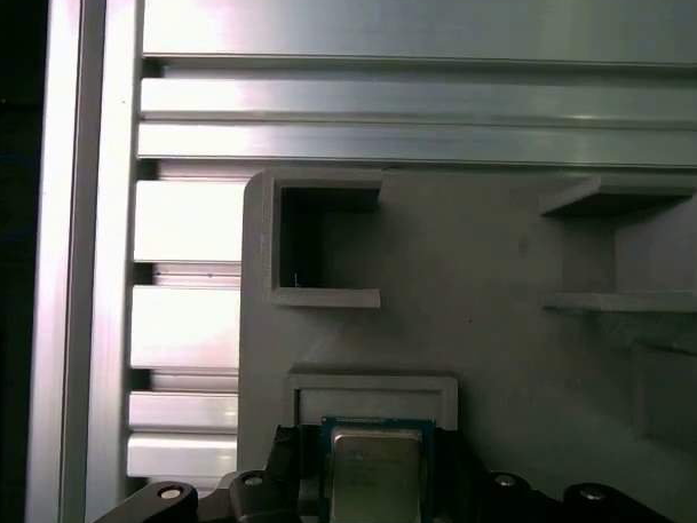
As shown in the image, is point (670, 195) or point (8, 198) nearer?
point (670, 195)

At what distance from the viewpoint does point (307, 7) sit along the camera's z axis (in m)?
0.176

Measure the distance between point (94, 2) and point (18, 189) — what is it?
3.556ft

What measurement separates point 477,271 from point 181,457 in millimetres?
129

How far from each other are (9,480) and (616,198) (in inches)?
51.34

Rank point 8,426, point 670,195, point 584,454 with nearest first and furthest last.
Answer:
point 670,195 → point 584,454 → point 8,426

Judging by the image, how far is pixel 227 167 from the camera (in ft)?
0.572

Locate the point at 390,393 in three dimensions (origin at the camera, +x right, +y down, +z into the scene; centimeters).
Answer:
(1.4, 4.4, 15.2)

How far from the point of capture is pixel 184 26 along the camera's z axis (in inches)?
6.89

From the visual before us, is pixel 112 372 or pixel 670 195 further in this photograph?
pixel 112 372

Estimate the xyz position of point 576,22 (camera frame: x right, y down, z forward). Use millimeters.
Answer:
(89, -93, 176)

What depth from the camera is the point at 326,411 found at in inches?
5.97

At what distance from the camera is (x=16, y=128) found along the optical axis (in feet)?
3.410

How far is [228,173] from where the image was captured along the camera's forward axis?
175 mm

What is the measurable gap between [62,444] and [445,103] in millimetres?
194

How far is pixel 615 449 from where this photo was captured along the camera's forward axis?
0.161 metres

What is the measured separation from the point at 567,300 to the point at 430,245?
48 mm

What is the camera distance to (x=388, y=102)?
174 mm

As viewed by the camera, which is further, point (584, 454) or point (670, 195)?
point (584, 454)

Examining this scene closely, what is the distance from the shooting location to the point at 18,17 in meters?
1.051

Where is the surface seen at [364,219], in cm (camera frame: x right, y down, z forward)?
(0.6, -1.5, 16.4)

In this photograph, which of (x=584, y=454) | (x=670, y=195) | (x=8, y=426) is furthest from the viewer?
(x=8, y=426)
